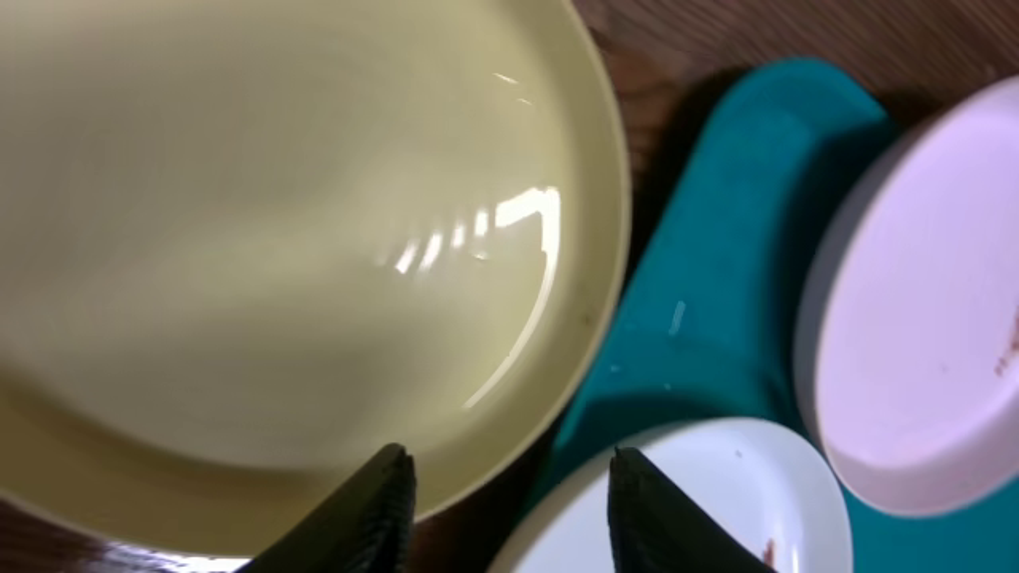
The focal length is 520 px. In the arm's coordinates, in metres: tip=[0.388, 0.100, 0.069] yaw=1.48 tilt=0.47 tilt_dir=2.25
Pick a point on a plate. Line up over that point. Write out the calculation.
Plate: at (288, 239)
Spot straight below the gripper: (428, 360)
Error right in the image: about -0.040 m
Error up in the image: about 0.040 m
Image right, in the arm's axes = (cos(yaw), sin(yaw)) = (cos(1.48), sin(1.48)) = (0.091, 0.996)
Image up, in the arm's axes = (-sin(yaw), cos(yaw)) = (-0.996, 0.091)
Move = error right * image right + error up * image up = -0.040 * (0.091, 0.996) + 0.040 * (-0.996, 0.091) = (-0.043, -0.036) m
Goal = tip + move = (0.388, 0.100) + (-0.043, -0.036) = (0.345, 0.064) m
Distance to move = sqrt((-0.043)^2 + (-0.036)^2) = 0.056 m
Lined up to begin with (within 0.02 m)? 0.056 >= 0.02, so no
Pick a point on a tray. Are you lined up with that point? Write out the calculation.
Tray: at (701, 320)
Spot straight below the gripper: (428, 360)
Error right in the image: about 0.107 m
Error up in the image: about 0.007 m
Image right, in the arm's axes = (cos(yaw), sin(yaw)) = (cos(1.48), sin(1.48)) = (0.091, 0.996)
Image up, in the arm's axes = (-sin(yaw), cos(yaw)) = (-0.996, 0.091)
Move = error right * image right + error up * image up = 0.107 * (0.091, 0.996) + 0.007 * (-0.996, 0.091) = (0.003, 0.107) m
Goal = tip + move = (0.388, 0.100) + (0.003, 0.107) = (0.391, 0.207) m
Distance to move = sqrt(0.003^2 + 0.107^2) = 0.107 m
Lined up (within 0.02 m)? 0.107 >= 0.02, so no
